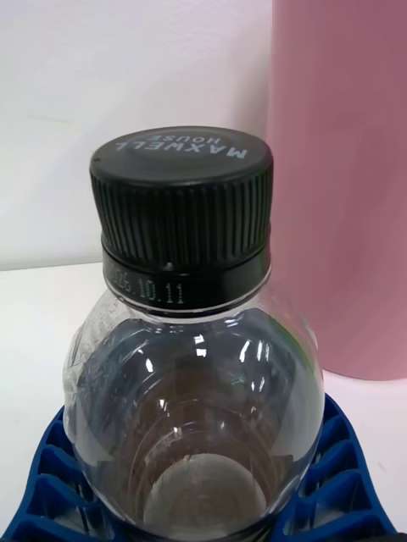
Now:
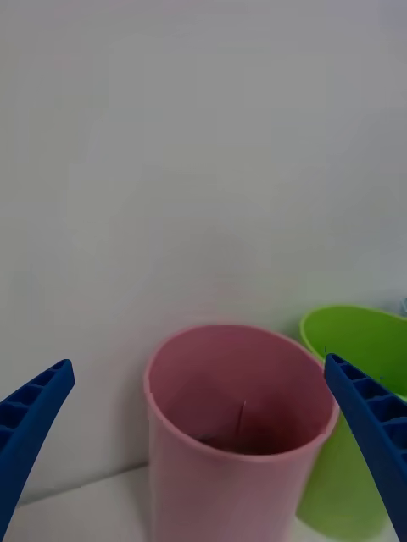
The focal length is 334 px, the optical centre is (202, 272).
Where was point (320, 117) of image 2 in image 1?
out of view
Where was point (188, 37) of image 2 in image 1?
out of view
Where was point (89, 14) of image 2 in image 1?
out of view
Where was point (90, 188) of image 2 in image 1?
out of view
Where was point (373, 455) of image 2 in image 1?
on the gripper
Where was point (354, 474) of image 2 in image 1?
out of view
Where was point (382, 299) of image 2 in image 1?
out of view
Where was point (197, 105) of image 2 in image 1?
out of view
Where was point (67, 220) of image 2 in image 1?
out of view
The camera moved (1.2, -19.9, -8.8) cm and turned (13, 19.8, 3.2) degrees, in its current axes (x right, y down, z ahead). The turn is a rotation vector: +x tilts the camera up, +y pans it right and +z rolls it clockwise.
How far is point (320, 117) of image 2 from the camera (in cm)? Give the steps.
Match in image 1: out of view, so can't triangulate
Depth ≈ 33.2 cm
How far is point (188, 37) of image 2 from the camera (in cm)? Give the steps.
Match in image 1: out of view, so can't triangulate
Depth ≈ 26.5 cm
